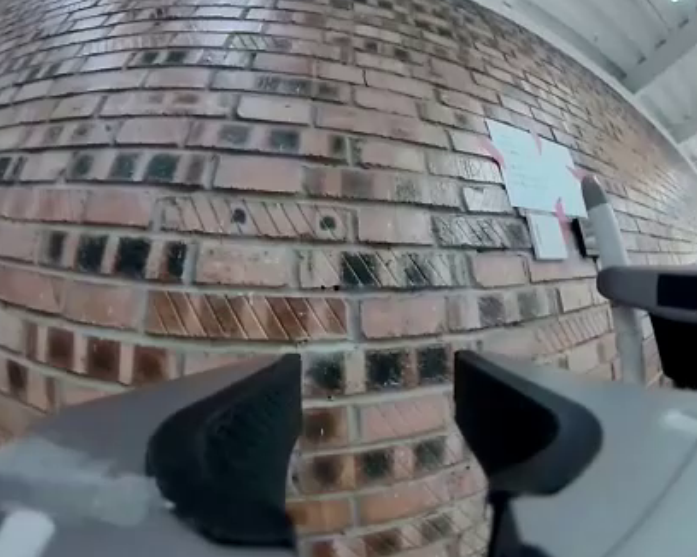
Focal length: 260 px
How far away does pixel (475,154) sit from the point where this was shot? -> The depth is 0.399 m.
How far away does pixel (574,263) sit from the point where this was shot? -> The depth is 0.405 m.
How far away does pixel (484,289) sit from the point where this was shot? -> The depth is 0.353 m.
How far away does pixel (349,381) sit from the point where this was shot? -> The depth is 0.298 m.
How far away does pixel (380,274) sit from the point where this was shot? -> The depth is 0.325 m.
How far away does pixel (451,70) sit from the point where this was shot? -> The depth is 0.439 m.
